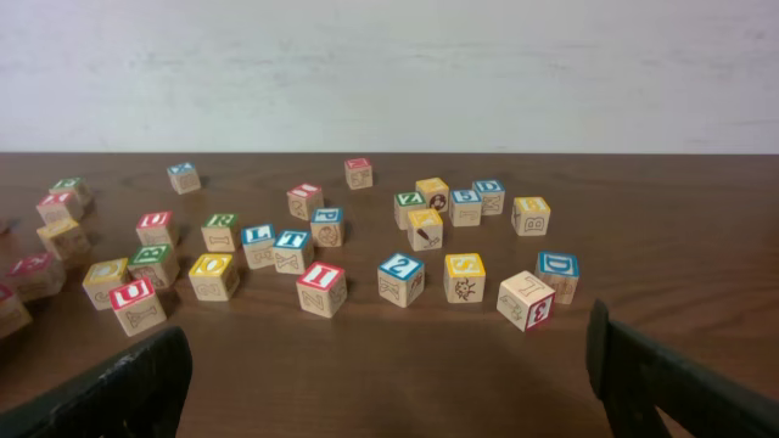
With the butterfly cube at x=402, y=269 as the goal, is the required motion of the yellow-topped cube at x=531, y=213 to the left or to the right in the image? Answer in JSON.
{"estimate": "left"}
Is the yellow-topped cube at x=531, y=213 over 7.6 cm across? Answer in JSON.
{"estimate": false}
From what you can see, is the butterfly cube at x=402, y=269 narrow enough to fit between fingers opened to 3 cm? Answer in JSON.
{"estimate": false}
